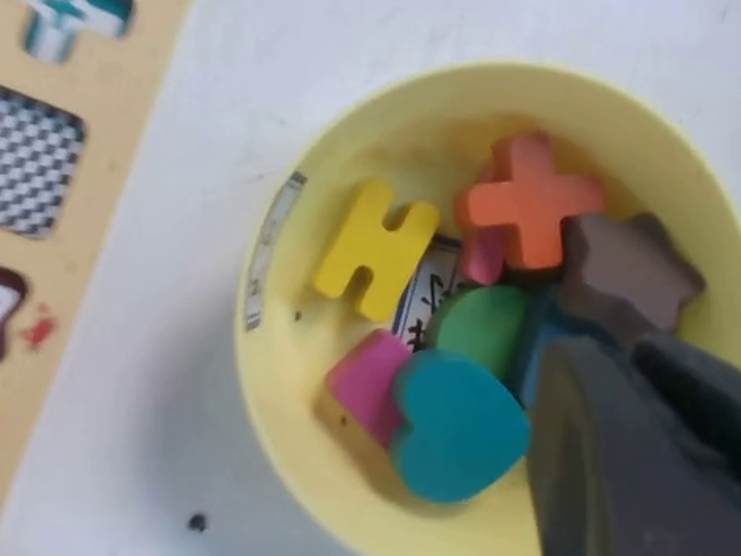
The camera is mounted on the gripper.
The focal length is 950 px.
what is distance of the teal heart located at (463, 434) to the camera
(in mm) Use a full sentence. The camera sees the teal heart located at (463, 434) at a depth of 232 millimetres.
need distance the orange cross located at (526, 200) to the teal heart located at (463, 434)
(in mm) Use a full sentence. Between the orange cross located at (526, 200) and the teal heart located at (463, 434), the distance is 59 millimetres.
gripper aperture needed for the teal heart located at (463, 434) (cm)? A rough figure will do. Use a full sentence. The true width of the teal heart located at (463, 434) is 3 centimetres.
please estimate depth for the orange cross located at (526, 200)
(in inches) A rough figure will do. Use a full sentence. From the lens, the orange cross located at (526, 200) is about 9 inches away.
